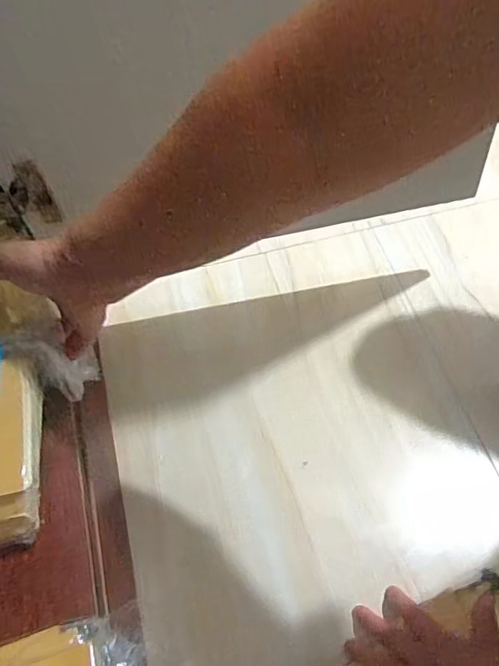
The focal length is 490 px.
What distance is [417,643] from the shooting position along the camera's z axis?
0.381 m

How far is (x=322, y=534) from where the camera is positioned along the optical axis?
485mm

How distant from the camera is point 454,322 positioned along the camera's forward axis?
0.646 metres

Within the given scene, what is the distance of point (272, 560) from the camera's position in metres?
0.469

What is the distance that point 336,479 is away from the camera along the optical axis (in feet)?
1.718

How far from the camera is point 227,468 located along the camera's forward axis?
540mm

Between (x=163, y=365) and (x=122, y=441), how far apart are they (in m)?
0.163

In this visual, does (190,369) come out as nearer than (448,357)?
No

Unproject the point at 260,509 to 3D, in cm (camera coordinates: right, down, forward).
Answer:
(1.4, 19.5, 50.9)

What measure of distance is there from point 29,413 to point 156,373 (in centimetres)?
25.0

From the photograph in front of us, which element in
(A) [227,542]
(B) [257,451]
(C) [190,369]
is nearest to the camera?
(A) [227,542]

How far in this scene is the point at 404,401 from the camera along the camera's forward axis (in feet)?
1.905

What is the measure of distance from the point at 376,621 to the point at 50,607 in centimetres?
28.7

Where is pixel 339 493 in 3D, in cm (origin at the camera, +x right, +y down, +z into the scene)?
(10.2, 18.0, 51.4)

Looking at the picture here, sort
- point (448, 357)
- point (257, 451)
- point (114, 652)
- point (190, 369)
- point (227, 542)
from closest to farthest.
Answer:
point (114, 652) < point (227, 542) < point (257, 451) < point (448, 357) < point (190, 369)

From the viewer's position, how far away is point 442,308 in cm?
66.0

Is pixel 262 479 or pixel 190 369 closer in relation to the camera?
pixel 262 479

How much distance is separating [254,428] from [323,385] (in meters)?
0.100

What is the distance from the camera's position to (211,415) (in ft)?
1.882

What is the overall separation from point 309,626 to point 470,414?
32.2 centimetres

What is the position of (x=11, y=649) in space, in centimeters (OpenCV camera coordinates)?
(-17.4, 23.2, 33.7)

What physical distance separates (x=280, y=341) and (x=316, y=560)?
0.335m

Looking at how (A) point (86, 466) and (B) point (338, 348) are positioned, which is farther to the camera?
(B) point (338, 348)
